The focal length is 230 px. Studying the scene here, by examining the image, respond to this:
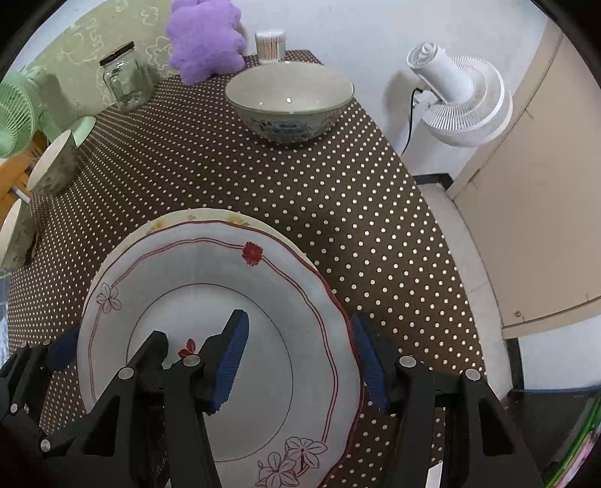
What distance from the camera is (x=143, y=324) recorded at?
12.5 cm

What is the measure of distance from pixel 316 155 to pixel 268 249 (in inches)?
6.06

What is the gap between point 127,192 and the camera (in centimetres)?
21.3

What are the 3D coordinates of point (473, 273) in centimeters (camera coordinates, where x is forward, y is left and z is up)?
(94.8, -90.1, -8.4)

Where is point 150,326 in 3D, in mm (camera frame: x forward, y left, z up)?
(125, 97, -46)

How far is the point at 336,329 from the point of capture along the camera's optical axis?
103 millimetres

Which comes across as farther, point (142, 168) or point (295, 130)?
point (142, 168)

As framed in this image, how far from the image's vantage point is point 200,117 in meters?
0.26

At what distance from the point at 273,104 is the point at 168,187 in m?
0.15

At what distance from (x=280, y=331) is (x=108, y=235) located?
0.734 feet

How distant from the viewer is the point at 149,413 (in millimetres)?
57

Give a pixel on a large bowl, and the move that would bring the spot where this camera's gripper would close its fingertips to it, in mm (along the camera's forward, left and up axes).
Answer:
(289, 101), offset (93, 12, 214)

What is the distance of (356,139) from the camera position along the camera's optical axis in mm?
241

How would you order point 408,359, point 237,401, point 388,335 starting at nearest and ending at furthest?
point 408,359
point 237,401
point 388,335

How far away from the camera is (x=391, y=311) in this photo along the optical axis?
0.560 feet

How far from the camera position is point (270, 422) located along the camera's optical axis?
10.6 cm

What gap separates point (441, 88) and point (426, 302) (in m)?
0.50

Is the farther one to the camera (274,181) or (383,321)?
(274,181)
